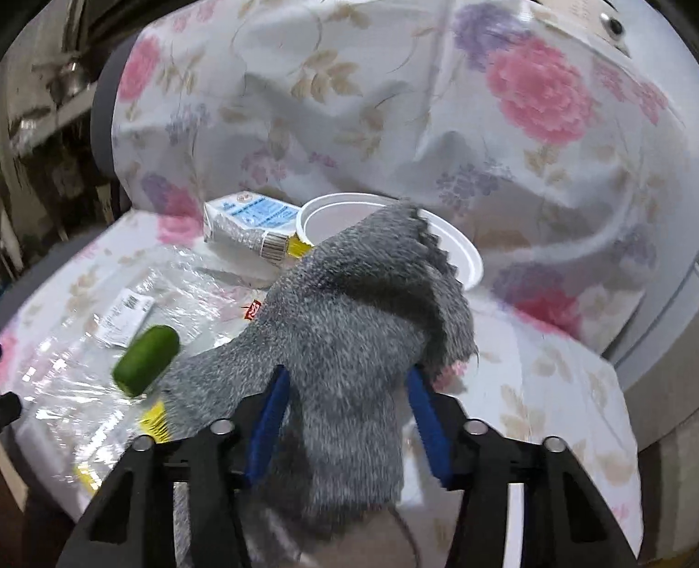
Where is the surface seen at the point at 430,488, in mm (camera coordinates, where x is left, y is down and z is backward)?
(-51, 125, -136)

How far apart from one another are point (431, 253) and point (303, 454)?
0.343 feet

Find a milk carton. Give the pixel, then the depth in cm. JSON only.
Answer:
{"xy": [249, 223], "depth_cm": 23.9}

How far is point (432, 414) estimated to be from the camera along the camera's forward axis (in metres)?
0.081

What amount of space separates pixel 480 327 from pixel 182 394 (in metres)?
0.256

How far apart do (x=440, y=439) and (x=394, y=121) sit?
0.784ft

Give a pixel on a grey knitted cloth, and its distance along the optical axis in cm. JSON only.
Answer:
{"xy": [354, 310], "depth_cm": 12.4}

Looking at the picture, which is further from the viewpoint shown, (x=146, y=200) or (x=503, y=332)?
(x=146, y=200)

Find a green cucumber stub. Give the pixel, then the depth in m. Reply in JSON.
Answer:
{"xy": [148, 359], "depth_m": 0.149}

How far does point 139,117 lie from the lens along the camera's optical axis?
0.257 m

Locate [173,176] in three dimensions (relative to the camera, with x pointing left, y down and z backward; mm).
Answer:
(230, -145, -302)

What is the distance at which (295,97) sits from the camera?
218 mm

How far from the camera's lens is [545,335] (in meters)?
0.249

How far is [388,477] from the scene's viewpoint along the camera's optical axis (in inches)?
4.14

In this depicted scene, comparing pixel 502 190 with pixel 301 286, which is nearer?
pixel 301 286

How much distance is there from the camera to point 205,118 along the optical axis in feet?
0.781

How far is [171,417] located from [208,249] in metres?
0.182

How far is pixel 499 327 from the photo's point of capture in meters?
0.258

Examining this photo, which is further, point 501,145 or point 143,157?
point 143,157

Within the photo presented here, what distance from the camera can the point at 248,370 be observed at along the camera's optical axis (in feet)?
0.431
